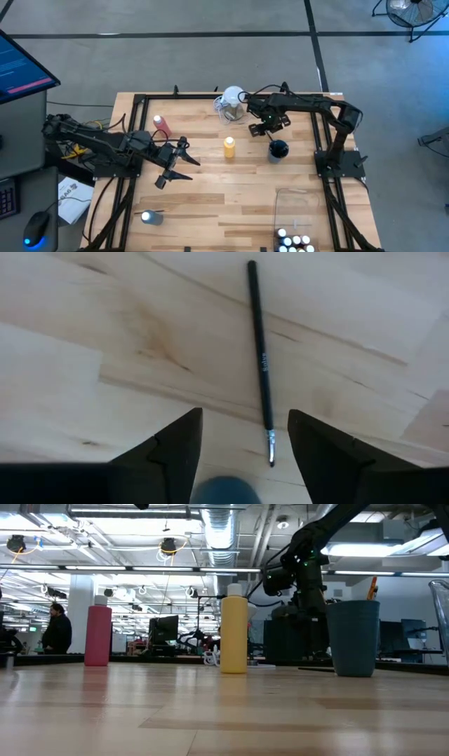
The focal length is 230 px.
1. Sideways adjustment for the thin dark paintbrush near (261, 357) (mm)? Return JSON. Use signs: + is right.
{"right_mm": 12}
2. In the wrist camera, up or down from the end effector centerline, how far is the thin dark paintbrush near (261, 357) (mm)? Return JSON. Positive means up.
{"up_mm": 20}
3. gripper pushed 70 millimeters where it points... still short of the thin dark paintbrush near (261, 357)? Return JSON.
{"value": false}
